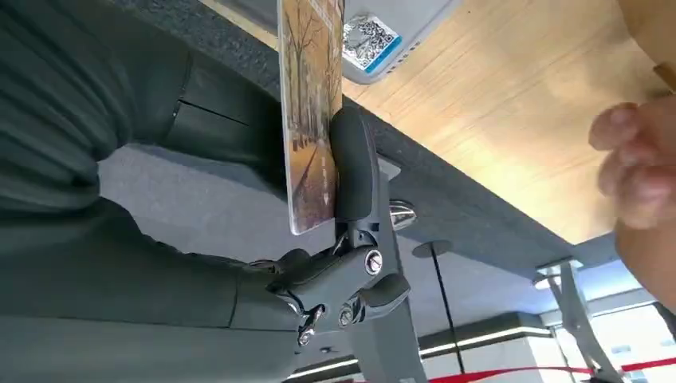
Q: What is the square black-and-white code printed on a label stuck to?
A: A grey plastic object
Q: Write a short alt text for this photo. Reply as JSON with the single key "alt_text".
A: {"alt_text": "A black robot gripper beside a thin card picturing bare trees, at the edge of a wooden table with a person's hand nearby."}
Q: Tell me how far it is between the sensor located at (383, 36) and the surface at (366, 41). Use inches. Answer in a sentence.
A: It comes to 0.3 inches.
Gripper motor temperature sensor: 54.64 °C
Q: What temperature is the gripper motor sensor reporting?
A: The gripper motor sensor reports 54.64 °C.
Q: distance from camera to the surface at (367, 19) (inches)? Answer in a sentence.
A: It's about 5.3 inches away.
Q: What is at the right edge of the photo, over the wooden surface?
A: A person's hand
